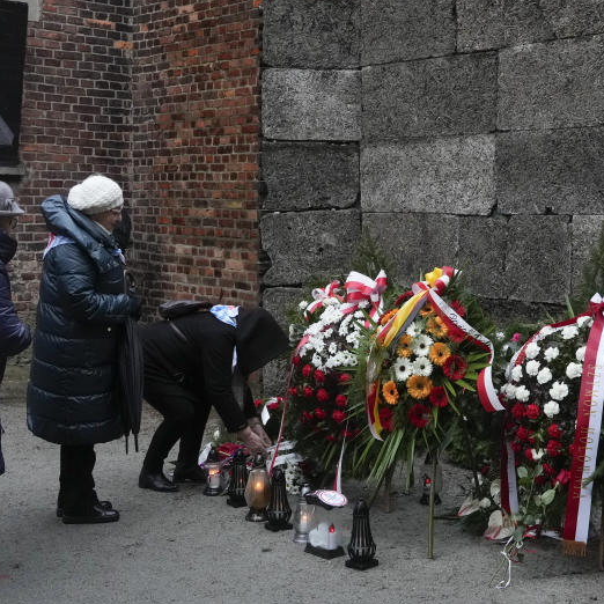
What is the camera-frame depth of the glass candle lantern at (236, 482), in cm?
622.3
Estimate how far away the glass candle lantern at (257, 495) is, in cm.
587.1
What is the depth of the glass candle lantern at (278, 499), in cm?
580.5
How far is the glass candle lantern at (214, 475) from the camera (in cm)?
645.7
